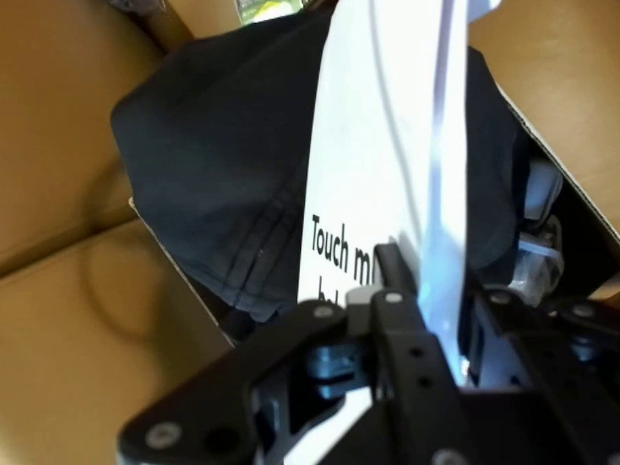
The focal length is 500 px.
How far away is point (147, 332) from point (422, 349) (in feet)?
1.276

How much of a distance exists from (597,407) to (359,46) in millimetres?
156

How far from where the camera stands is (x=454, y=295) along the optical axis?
138 millimetres

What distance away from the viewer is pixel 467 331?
0.144m

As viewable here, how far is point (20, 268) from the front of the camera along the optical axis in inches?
16.13

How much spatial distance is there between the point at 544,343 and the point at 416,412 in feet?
0.124

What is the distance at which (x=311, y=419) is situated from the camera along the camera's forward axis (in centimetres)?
11.9

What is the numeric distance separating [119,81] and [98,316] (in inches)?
11.70

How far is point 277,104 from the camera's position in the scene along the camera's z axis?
346mm

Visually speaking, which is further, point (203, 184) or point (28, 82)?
point (28, 82)

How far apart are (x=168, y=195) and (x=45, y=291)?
14.1 cm

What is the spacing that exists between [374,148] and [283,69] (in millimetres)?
200

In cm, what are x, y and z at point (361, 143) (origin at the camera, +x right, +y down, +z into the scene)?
(2.0, -3.4, 18.8)

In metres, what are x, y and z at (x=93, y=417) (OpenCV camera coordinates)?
(-0.161, 0.138, 0.381)

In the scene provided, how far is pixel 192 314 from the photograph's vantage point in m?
0.484

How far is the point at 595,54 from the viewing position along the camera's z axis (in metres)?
0.559

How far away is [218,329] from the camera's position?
1.613 ft

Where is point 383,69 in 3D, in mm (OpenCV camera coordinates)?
(25, -57, 172)

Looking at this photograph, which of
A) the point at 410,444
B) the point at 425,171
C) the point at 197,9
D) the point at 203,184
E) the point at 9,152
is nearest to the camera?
the point at 410,444

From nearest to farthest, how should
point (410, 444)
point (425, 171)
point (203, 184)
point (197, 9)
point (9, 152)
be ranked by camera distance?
point (410, 444)
point (425, 171)
point (203, 184)
point (9, 152)
point (197, 9)

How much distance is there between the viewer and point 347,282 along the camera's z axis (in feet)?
0.651

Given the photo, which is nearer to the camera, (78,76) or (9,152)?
(9,152)
